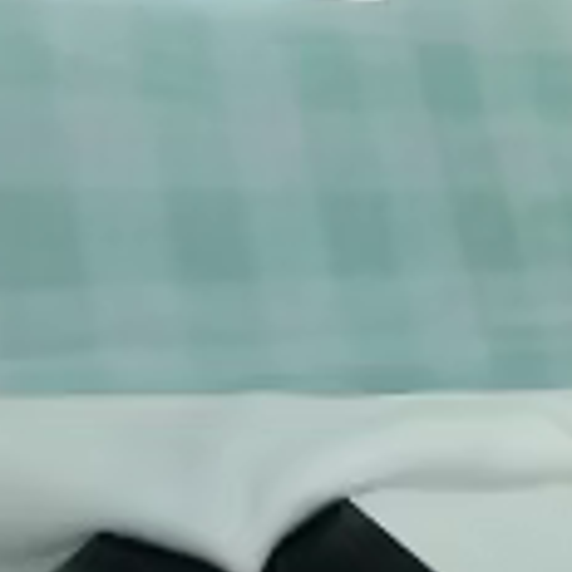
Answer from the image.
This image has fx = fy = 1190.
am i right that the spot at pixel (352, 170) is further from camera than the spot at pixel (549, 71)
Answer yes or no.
No

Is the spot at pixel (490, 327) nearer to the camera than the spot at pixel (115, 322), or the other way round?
The spot at pixel (115, 322), I think.

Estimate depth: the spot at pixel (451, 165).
The spot at pixel (451, 165) sits about 55.7 centimetres away.

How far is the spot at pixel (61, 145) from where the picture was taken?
44.6 centimetres from the camera.

